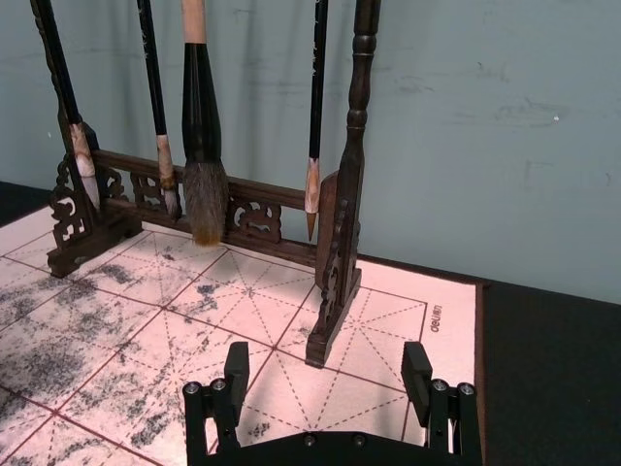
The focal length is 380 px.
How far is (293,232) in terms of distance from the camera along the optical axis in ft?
1.18

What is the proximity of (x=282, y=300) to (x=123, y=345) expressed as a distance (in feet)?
0.41

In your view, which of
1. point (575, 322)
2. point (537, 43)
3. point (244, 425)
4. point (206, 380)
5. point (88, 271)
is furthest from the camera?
point (88, 271)

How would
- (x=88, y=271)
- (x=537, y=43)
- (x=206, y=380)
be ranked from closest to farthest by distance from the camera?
1. (x=206, y=380)
2. (x=537, y=43)
3. (x=88, y=271)

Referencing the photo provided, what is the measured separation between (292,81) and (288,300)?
7.81 inches

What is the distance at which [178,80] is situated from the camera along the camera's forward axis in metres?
0.39

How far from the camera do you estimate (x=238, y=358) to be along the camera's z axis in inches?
5.95

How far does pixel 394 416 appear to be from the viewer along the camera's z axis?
236 millimetres

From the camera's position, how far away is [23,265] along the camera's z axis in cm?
36.0

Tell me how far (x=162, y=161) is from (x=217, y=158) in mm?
52

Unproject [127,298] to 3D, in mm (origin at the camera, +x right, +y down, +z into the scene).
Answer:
(-153, 55, 322)

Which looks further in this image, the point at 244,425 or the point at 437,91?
the point at 437,91

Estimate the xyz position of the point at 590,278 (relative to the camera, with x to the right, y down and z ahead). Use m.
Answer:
(0.257, 0.041, 0.345)

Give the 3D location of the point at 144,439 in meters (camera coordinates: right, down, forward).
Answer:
(-0.095, 0.119, 0.219)

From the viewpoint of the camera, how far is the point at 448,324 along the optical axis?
30.8cm

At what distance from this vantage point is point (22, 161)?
0.50 metres

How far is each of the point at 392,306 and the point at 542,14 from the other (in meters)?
0.25

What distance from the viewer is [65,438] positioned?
0.22 meters

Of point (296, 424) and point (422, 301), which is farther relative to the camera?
point (422, 301)

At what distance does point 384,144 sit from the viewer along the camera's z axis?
352 mm

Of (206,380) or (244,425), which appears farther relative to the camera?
(206,380)

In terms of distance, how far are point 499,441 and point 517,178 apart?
212 millimetres

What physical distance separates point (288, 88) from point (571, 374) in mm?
322
